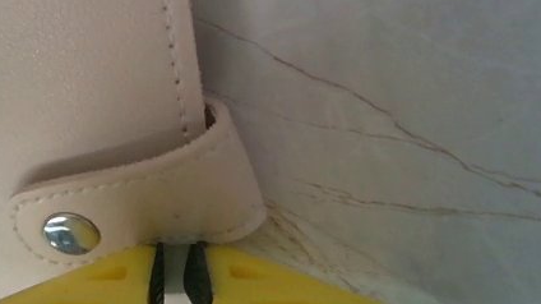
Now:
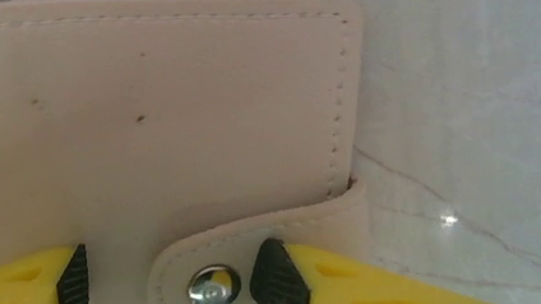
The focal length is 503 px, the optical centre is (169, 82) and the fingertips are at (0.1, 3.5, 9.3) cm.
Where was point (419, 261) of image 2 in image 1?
[363, 187]
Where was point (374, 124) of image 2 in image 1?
[287, 23]
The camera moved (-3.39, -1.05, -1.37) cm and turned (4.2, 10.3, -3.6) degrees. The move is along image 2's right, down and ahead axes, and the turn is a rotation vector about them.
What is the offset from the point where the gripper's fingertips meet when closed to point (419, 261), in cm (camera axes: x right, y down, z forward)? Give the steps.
Match in image 1: (363, 187)
Lens distortion: small
Without the rotation = (363, 187) rotated by (-4.2, -10.3, 3.6) degrees = (260, 229)
Parallax in x = 260 - 419 = -159 px
Pixels from centre = 260 - 169 = 91 px
Depth = (focal length * move right - pixels from centre * move ahead) / parallax = (503 * (-3.39) - 91 * (-1.37)) / (-159) = (-1705.17 - (-124.67)) / (-159) = -1580.5 / (-159) = 9.9 cm
Right of the camera = (x - centre x) * depth / focal length = (419 - 169) * 9.9 / 503 = 4.9 cm
Down from the camera = (y - centre y) * depth / focal length = (261 - 82) * 9.9 / 503 = 3.5 cm
From the fingertips = (right, down, depth) - fingertips = (4.9, 3.5, 9.9) - (0.1, 3.5, 9.3) = (4.8, 0.0, 0.6) cm
Would the fingertips close on that exact spot? maybe
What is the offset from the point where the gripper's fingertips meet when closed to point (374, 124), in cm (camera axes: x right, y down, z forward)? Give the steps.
Match in image 1: (287, 23)
Lens distortion: small
Without the rotation = (287, 23) rotated by (-4.2, -10.3, 3.6) degrees = (196, 66)
Parallax in x = 196 - 374 = -178 px
Pixels from centre = 196 - 169 = 27 px
Depth = (focal length * move right - pixels from centre * move ahead) / parallax = (503 * (-3.39) - 27 * (-1.37)) / (-178) = (-1705.17 - (-36.99)) / (-178) = -1668.18 / (-178) = 9.4 cm
Right of the camera = (x - centre x) * depth / focal length = (374 - 169) * 9.4 / 503 = 3.8 cm
Down from the camera = (y - centre y) * depth / focal length = (124 - 82) * 9.4 / 503 = 0.8 cm
From the fingertips = (right, down, depth) - fingertips = (3.8, 0.8, 9.4) - (0.1, 3.5, 9.3) = (3.7, -2.7, 0.1) cm
Would the fingertips close on that exact spot? no
